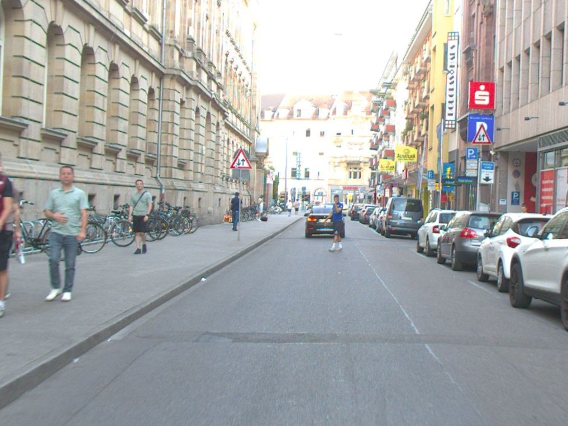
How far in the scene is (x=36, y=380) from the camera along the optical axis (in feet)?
25.3

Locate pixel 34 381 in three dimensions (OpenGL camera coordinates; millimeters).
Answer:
(-2082, -1336, -7753)

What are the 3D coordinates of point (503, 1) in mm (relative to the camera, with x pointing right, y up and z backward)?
(10259, 9421, -41437)

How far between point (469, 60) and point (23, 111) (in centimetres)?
3255

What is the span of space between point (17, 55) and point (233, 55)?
48419 millimetres

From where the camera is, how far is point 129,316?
11660 mm

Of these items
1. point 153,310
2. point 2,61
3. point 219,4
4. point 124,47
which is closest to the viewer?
point 153,310

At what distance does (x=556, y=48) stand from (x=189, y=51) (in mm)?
18540

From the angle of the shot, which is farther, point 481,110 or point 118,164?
point 481,110

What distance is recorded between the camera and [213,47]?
52.2 m

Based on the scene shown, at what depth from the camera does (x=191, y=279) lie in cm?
1728

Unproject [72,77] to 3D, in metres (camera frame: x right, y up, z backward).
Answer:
(-6.02, 3.71, -26.26)

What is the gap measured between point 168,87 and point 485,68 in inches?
614

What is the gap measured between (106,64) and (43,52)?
652 cm

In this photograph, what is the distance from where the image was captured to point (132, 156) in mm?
34019

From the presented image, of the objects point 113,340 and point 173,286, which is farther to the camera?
point 173,286

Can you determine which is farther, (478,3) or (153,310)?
(478,3)

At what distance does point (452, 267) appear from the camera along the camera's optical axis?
2422cm

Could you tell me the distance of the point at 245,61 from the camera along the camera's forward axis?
80.2 metres

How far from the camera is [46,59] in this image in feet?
82.9

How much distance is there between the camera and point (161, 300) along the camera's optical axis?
539 inches

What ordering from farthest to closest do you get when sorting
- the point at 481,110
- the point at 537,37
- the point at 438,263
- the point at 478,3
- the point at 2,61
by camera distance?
the point at 478,3
the point at 481,110
the point at 537,37
the point at 438,263
the point at 2,61

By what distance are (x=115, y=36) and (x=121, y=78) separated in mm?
2409
